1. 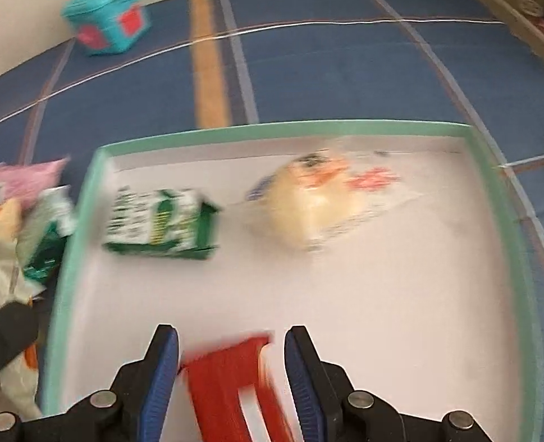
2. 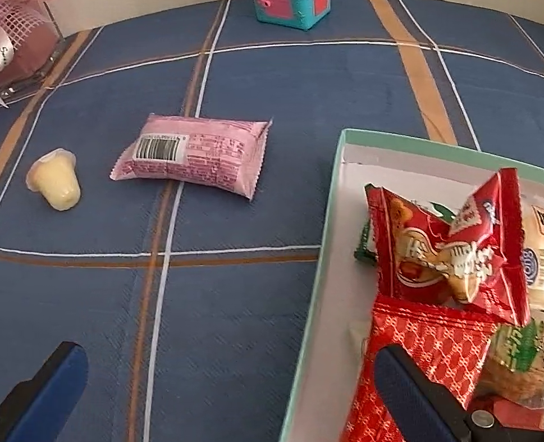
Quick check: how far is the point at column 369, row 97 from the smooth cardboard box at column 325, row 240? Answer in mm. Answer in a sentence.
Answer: My estimate is 158 mm.
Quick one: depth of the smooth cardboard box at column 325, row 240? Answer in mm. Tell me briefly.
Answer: Around 181 mm.
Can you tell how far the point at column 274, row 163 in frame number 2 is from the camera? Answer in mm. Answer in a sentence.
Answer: Its depth is about 245 mm.
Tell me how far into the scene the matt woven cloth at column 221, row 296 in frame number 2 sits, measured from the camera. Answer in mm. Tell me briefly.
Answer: About 200 mm from the camera.
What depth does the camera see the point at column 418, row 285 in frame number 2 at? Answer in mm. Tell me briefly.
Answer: Maybe 146 mm.
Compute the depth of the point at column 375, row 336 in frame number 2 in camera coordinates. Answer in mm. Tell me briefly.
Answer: 136 mm from the camera.
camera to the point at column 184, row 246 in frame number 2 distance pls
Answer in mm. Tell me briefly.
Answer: Looks like 219 mm.
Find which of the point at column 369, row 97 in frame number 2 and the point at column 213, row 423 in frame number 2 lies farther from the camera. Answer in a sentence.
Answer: My answer is the point at column 369, row 97 in frame number 2.
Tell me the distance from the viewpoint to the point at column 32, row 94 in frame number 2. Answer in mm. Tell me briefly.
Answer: 352 mm, roughly.
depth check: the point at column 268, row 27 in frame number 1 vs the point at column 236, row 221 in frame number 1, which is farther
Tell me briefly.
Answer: the point at column 268, row 27 in frame number 1
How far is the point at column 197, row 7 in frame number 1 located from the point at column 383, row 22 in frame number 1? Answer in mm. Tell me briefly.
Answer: Best guess: 242 mm.
